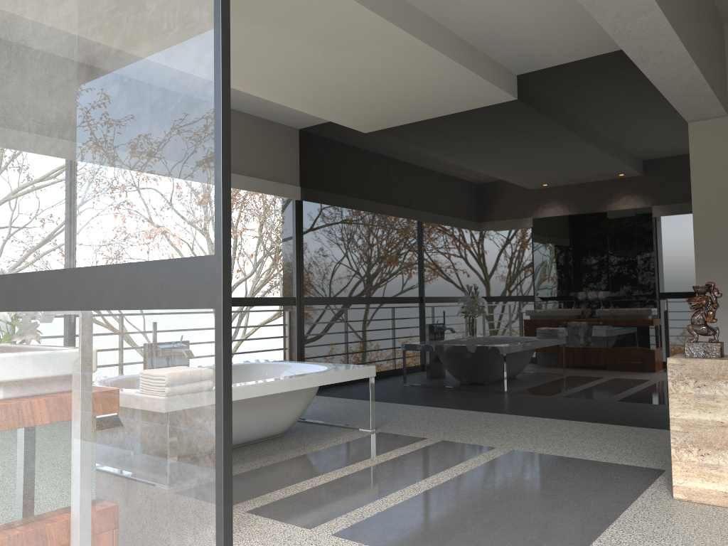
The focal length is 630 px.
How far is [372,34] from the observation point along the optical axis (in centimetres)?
420

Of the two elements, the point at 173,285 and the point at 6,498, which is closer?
the point at 173,285

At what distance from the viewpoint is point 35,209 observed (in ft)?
14.8

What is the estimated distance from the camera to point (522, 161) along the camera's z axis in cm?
555

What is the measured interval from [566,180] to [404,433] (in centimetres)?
249

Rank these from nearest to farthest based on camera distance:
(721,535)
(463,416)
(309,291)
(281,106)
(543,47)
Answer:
1. (721,535)
2. (543,47)
3. (463,416)
4. (281,106)
5. (309,291)

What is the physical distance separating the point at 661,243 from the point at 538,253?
3.22ft

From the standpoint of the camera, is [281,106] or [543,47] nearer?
[543,47]

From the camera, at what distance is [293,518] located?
294 cm

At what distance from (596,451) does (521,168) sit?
2516mm

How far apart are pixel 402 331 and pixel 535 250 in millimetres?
1577

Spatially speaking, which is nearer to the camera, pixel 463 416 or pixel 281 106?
pixel 463 416

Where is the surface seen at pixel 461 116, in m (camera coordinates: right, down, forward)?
(0.91, -1.41, 5.94)

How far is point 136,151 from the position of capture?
3203 mm

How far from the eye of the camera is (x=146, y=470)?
2012 millimetres

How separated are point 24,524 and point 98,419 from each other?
2.68 ft

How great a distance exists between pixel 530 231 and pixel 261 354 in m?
4.33

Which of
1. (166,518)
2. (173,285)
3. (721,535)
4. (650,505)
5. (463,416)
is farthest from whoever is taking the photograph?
(463,416)

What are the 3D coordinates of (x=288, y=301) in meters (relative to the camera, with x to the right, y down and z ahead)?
(-0.83, 0.39, 6.98)

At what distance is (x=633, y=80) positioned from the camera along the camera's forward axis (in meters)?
5.01

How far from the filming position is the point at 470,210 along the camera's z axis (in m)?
5.84

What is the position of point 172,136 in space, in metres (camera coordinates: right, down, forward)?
(-1.01, -0.68, 3.31)

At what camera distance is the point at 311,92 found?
5.33 m
